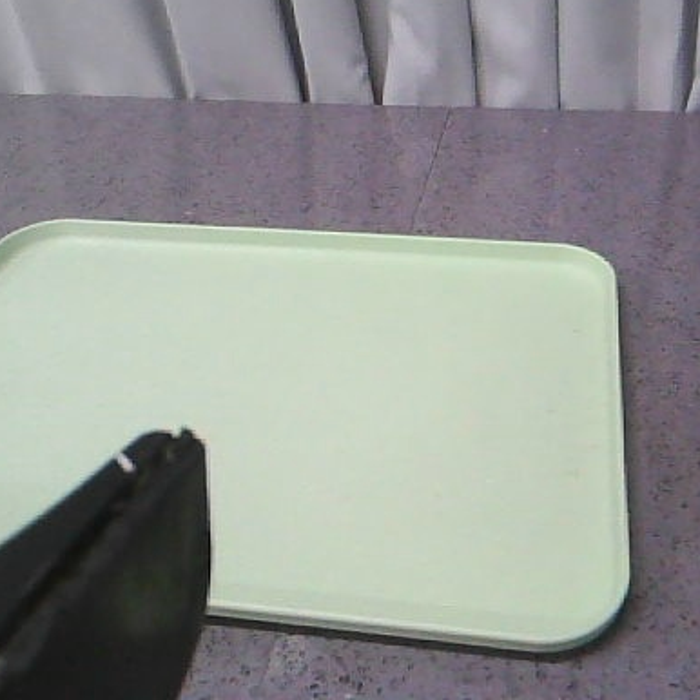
Is the tray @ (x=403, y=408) less than 80 cm from the gripper's fingertips?
1. No
2. Yes
Answer: 2.
